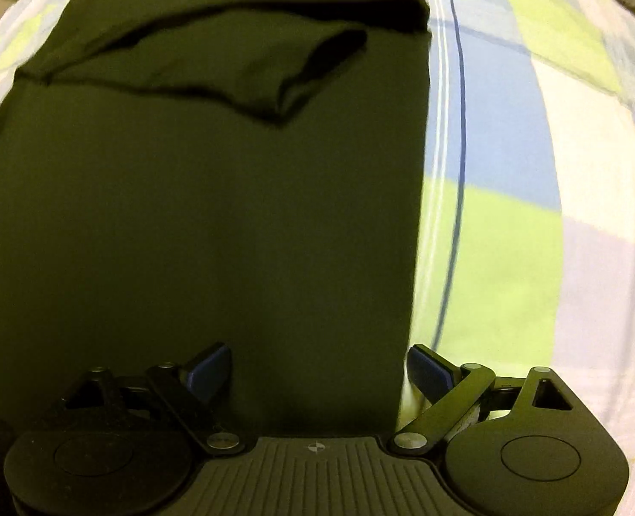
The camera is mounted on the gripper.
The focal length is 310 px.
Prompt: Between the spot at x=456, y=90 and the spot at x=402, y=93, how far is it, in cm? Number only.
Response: 4.1

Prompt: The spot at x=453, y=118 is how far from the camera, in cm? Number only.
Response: 17.7

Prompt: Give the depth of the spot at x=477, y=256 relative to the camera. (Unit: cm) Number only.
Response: 16.0

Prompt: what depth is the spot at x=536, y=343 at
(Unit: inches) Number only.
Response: 5.8

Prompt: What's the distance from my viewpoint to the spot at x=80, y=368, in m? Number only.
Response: 0.158

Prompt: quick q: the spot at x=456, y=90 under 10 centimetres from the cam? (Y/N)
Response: N

